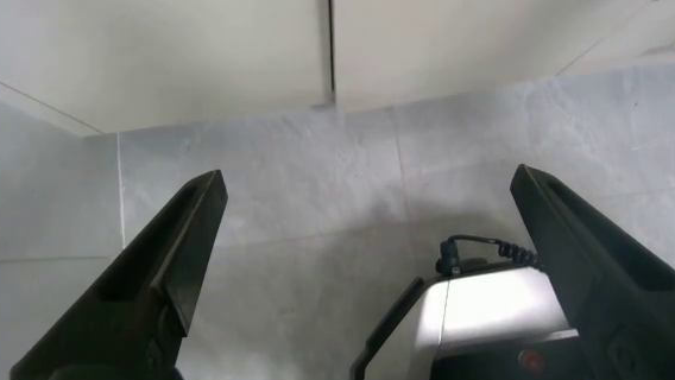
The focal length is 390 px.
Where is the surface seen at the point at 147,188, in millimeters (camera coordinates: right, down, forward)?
(-342, -3, 704)

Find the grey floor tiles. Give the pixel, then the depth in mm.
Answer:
[319,253], 703 mm

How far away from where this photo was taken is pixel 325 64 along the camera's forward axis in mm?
504

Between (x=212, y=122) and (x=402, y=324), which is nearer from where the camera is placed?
(x=402, y=324)

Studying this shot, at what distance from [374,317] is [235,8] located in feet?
1.761

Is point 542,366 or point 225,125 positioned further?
point 225,125

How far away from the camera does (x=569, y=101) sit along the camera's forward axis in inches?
29.91

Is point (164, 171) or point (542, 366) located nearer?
point (542, 366)

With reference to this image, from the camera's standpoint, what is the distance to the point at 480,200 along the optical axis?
72.2 centimetres

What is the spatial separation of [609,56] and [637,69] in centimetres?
24.4

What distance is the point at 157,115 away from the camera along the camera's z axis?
560 mm

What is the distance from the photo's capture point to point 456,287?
0.479 meters

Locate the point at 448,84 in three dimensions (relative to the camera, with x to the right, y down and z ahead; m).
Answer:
(0.180, -0.172, 0.636)

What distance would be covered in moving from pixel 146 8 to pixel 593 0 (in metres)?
0.483

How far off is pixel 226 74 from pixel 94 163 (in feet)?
1.065

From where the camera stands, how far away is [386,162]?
28.74 inches

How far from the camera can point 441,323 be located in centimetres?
47.8

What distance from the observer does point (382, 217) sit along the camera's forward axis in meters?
0.715
